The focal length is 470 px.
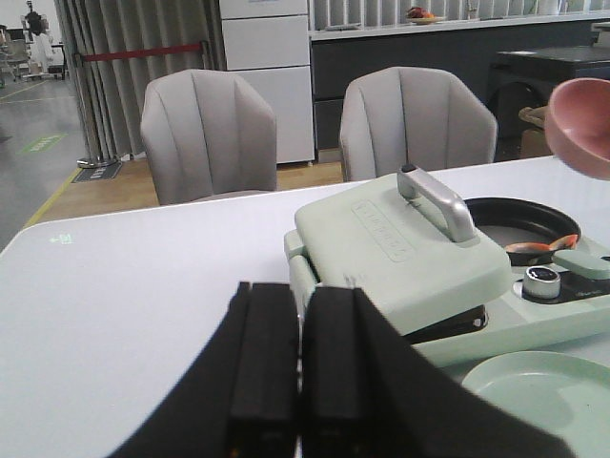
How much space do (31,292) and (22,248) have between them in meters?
0.166

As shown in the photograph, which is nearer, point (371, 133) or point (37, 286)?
point (37, 286)

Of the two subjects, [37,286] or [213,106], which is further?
[213,106]

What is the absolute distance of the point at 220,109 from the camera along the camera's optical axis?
173.9 cm

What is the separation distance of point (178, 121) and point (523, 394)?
1.489m

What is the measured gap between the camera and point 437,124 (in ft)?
4.772

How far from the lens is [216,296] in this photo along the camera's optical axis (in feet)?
2.038

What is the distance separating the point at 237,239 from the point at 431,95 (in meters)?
0.936

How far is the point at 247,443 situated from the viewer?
0.075 metres

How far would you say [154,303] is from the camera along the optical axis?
24.13 inches

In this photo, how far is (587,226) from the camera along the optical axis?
0.740 metres

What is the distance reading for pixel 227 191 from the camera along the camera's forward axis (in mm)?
1830

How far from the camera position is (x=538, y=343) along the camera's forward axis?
0.455 metres

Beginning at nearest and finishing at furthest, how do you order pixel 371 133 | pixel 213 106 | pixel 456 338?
1. pixel 456 338
2. pixel 371 133
3. pixel 213 106

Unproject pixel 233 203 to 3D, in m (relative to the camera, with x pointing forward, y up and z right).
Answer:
(0.916, 0.008, -0.143)

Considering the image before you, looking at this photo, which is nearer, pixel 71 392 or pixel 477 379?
pixel 477 379

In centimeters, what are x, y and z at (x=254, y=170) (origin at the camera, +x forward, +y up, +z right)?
(178.8, 14.4, -19.5)

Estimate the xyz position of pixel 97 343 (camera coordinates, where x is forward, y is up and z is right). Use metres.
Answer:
(0.545, -0.157, -0.241)

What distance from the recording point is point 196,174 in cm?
174.9

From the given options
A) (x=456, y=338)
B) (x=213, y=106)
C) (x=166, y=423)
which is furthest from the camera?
(x=213, y=106)

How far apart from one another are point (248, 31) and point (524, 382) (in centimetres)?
304.5

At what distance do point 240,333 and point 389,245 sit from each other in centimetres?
40.0

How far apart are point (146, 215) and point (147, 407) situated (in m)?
0.499
